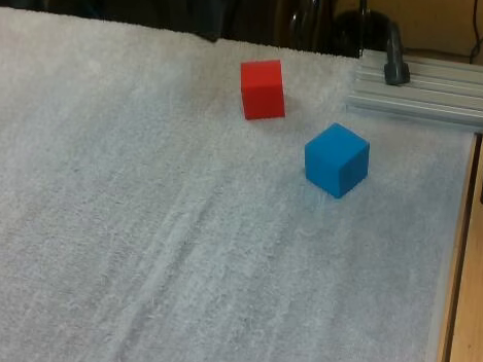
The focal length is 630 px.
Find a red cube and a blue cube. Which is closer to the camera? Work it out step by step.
Red cube: pixel (262, 85), depth ≈ 55.6 cm
Blue cube: pixel (337, 154), depth ≈ 50.2 cm
Comparison: 50.2 < 55.6
Answer: blue cube
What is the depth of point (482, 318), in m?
0.44
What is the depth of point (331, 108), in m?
0.57
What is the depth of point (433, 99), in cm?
57.3
